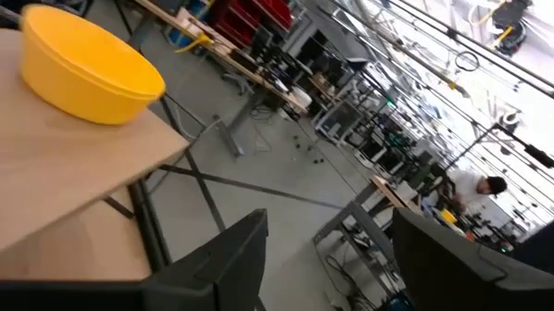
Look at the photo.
<question>Project the fingertip-to-resting yellow bowl at 87,73 vector onto the approach axis: how long is it, in millimeters? Return JSON.</question>
<answer>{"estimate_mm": 162}</answer>
<question>What is the lateral distance, with direction, from the gripper tips to the resting yellow bowl at 87,73, in millimeters? Return JSON. Positive means right.</question>
<answer>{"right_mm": -185}</answer>
<question>How far up or down in the gripper frame must the TCP shift to be aligned with the resting yellow bowl at 87,73, in millimeters? Return JSON. Positive means down.</question>
<answer>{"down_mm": -43}</answer>
